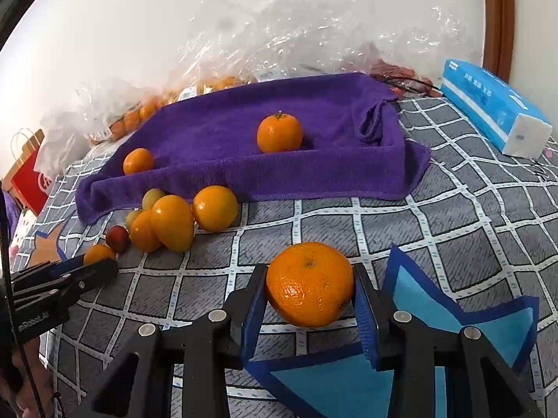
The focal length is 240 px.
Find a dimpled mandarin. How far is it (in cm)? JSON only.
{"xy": [309, 283], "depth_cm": 9.5}
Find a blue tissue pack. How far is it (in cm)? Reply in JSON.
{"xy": [497, 112], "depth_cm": 18.2}
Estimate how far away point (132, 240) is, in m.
0.15
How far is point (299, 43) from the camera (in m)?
0.29
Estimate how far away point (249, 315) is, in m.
0.08
